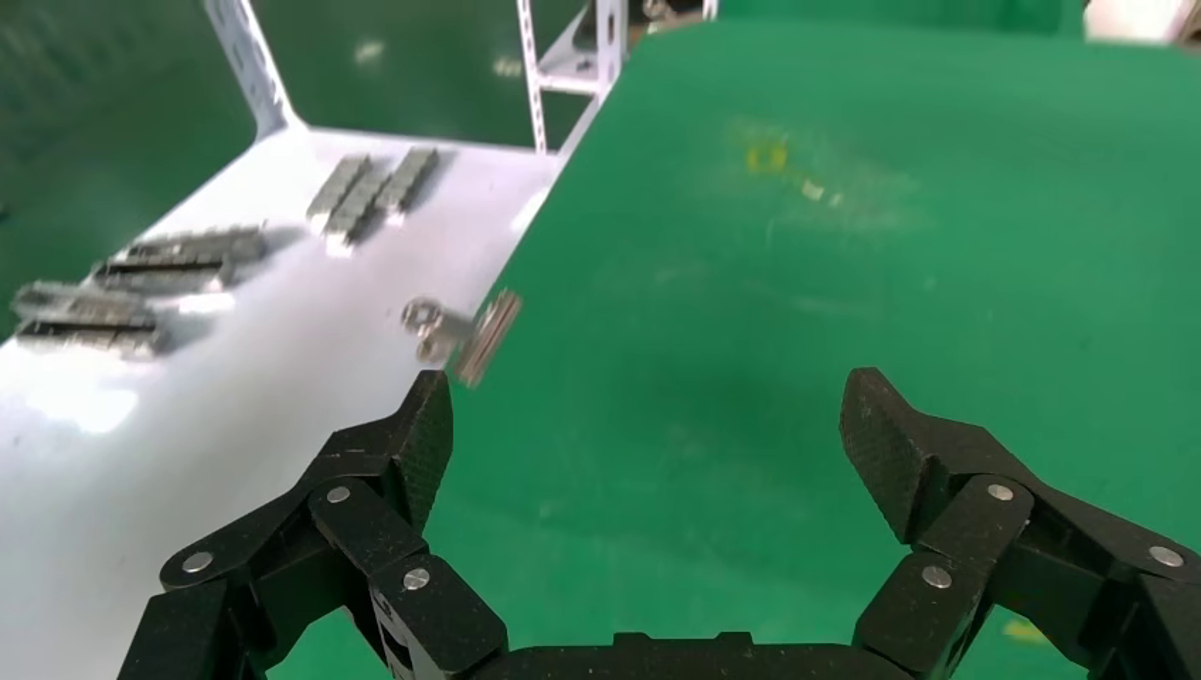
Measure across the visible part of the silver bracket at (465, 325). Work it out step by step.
Real span ~ 5.9 cm
Endpoints: (416, 299), (499, 344)
Apparent span = sqrt((499 - 416)**2 + (344 - 299)**2) = 94 px
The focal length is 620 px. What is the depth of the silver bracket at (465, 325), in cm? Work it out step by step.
Depth = focal length * real span / apparent span = 620 * 5.9 / 94 = 38.9 cm
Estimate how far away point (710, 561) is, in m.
0.279
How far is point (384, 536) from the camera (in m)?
0.096
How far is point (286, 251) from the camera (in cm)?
61.7
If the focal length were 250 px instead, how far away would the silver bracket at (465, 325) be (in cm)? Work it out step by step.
Depth = focal length * real span / apparent span = 250 * 5.9 / 94 = 15.7 cm
